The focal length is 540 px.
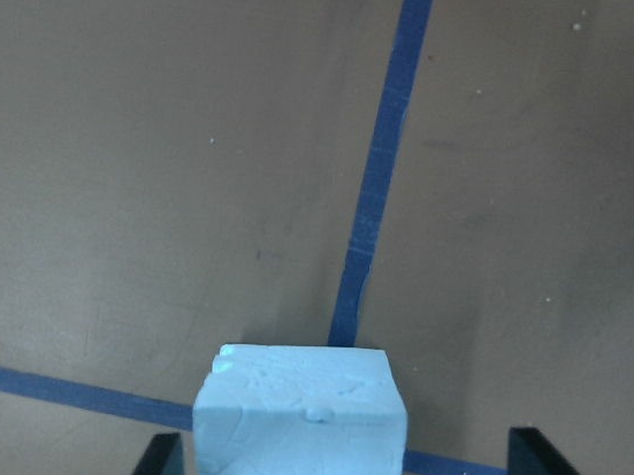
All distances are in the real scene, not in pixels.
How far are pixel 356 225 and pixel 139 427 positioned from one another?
0.114m

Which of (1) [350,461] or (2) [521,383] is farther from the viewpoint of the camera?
(2) [521,383]

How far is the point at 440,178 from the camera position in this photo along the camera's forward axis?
193 millimetres

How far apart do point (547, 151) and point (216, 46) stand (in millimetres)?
122

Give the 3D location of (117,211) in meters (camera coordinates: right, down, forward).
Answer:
(-0.073, -0.010, 0.195)

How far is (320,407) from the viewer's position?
0.144 metres

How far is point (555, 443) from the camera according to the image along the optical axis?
0.205m

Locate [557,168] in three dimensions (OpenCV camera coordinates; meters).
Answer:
(0.085, -0.024, 0.193)

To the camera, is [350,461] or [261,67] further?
[261,67]

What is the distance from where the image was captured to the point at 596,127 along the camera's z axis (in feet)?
0.628

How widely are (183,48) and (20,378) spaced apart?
5.47 inches

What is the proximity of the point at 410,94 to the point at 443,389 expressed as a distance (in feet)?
0.358

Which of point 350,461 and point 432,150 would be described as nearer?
point 350,461

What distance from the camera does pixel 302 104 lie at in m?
0.190

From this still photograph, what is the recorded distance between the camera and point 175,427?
8.03 inches

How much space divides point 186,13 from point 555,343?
0.178m

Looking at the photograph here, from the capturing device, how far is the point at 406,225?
19.5cm

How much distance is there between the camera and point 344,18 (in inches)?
7.37

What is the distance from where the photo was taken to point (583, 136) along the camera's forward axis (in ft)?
0.629

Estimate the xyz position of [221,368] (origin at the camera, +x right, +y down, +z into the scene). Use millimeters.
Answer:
(-30, 41, 168)

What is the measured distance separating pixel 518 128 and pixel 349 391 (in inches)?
4.32
